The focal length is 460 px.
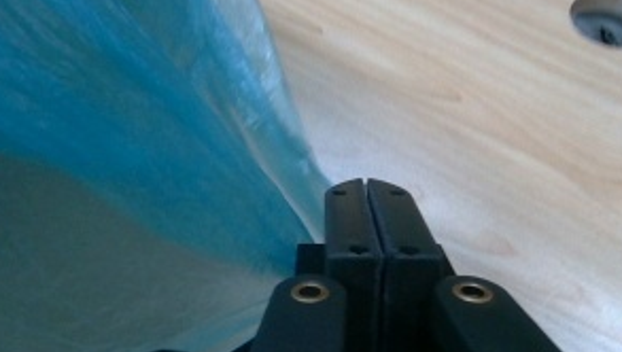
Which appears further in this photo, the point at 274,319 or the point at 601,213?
the point at 601,213

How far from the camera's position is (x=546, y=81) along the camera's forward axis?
0.257m

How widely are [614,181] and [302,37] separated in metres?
0.194

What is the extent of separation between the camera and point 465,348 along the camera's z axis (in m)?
0.059

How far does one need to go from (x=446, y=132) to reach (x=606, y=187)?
81 mm

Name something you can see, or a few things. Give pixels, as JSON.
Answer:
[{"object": "bag", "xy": [28, 210]}]

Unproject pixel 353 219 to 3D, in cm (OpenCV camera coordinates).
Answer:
(0.9, 0.9, 9.3)

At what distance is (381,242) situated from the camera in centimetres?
8.5

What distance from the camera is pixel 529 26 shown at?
27.8 cm

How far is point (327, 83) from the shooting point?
276 mm

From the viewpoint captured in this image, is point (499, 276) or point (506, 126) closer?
point (499, 276)

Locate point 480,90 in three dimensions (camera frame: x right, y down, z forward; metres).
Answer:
(0.095, -0.048, 0.260)

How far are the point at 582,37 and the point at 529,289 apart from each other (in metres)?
0.159

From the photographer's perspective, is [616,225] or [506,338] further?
[616,225]

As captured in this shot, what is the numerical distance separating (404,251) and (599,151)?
7.95 inches

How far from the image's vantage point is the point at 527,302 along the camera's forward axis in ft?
0.658

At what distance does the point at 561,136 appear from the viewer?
0.239 metres

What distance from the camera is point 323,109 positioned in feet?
0.876
